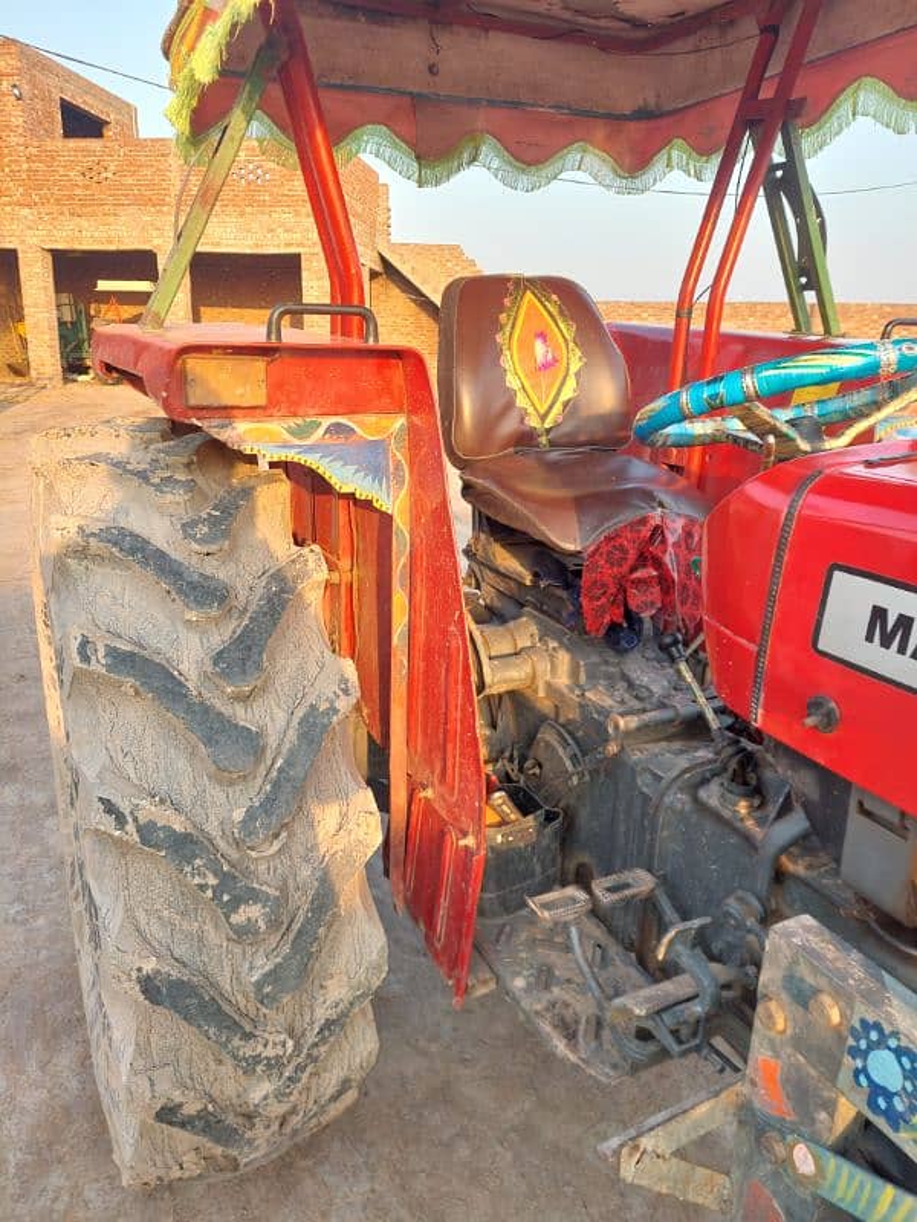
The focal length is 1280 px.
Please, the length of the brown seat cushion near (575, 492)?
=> 0.44 m
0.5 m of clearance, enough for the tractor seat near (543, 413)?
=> yes
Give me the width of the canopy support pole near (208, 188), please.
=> 0.03 m
